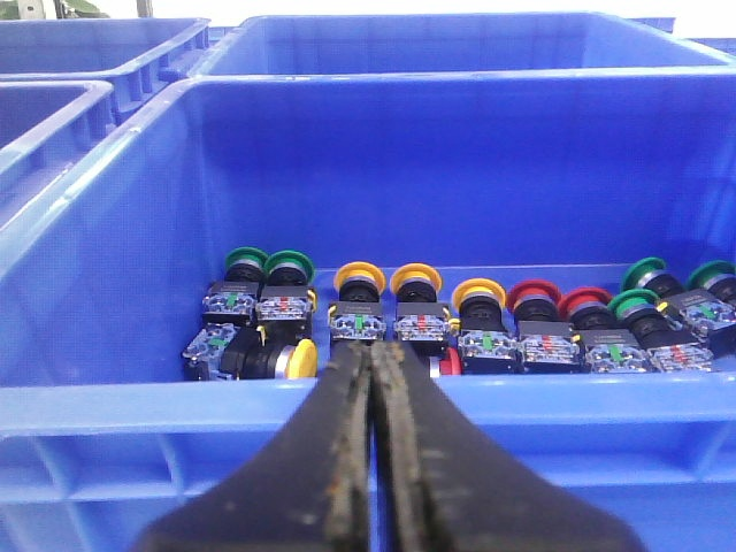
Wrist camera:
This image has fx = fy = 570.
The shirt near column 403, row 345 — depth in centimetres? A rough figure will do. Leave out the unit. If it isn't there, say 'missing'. missing
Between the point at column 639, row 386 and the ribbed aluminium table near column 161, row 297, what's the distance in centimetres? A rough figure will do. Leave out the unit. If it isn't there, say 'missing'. missing
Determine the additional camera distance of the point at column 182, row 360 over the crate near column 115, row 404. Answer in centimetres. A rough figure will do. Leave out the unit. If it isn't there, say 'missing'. 21
